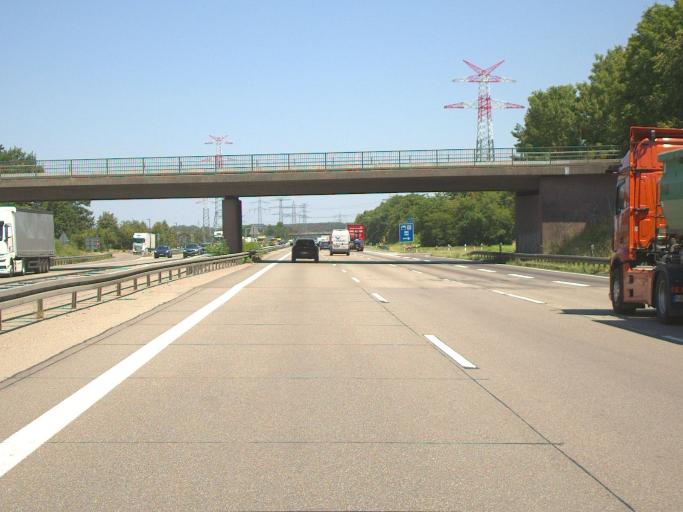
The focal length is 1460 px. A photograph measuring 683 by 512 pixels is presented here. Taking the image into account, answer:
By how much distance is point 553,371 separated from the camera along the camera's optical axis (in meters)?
17.1

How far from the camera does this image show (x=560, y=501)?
28.3 ft

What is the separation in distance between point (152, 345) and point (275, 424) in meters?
8.78

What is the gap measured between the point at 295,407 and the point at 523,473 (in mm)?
4039

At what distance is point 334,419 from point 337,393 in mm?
1845

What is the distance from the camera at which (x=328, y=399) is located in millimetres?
13911

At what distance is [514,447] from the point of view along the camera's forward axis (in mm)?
10824

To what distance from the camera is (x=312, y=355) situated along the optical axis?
62.9 feet

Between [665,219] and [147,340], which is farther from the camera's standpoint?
[665,219]

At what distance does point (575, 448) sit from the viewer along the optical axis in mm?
10768

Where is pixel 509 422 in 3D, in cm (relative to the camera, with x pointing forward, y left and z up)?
(1234, -142, -139)

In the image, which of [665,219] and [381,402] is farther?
[665,219]

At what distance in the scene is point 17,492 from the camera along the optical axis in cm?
883

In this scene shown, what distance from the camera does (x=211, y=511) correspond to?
324 inches

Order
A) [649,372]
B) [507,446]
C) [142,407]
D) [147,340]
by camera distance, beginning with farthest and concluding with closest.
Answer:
[147,340], [649,372], [142,407], [507,446]

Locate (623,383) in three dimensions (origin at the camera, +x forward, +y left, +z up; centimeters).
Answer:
(1566, -301, -135)

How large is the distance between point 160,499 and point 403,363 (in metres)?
9.60

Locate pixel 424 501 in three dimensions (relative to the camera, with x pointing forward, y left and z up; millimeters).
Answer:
(8521, -483, -1421)

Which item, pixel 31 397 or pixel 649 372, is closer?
pixel 31 397

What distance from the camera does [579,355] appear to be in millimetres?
19407

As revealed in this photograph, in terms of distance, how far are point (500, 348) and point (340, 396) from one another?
6676 mm

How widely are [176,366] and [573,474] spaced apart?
331 inches

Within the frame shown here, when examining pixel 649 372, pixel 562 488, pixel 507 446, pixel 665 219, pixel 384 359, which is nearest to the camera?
pixel 562 488
